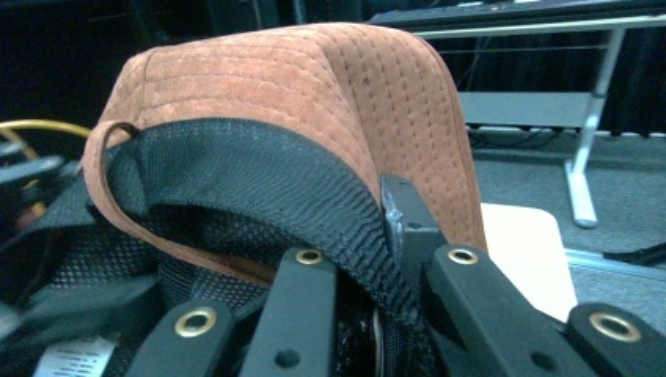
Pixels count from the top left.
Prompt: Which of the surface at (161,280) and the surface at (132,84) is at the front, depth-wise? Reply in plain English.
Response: Should be the surface at (161,280).

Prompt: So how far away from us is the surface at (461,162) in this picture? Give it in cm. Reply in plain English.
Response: Looks like 16.6 cm.

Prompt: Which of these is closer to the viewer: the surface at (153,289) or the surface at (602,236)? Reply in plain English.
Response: The surface at (153,289).

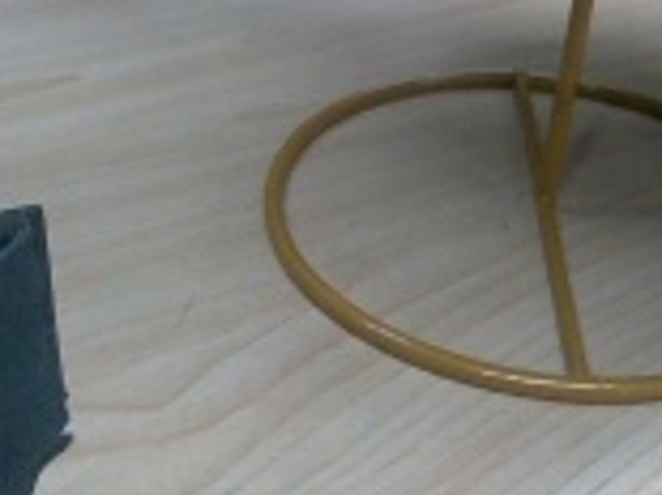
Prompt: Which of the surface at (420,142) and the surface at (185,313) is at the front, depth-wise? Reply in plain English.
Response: Should be the surface at (185,313).

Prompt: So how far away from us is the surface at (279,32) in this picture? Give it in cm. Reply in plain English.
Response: Looks like 36.4 cm.

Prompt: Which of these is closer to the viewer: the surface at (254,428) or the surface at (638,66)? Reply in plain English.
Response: The surface at (254,428).

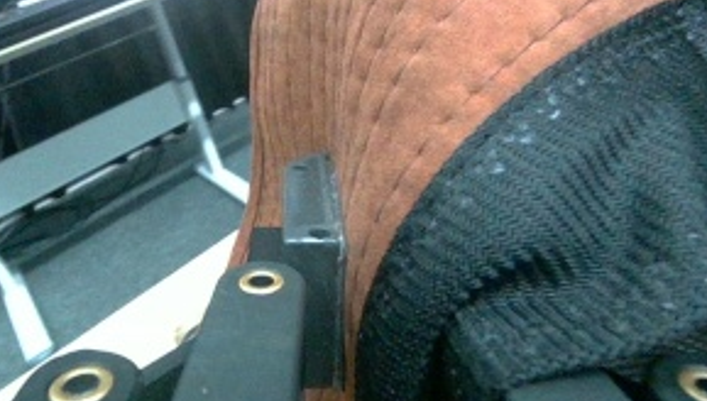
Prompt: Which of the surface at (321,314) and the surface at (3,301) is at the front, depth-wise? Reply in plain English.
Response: Should be the surface at (321,314).

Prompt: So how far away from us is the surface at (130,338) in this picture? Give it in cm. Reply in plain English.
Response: Looks like 44.0 cm.

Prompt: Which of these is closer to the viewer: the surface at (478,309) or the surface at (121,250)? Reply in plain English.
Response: The surface at (478,309).

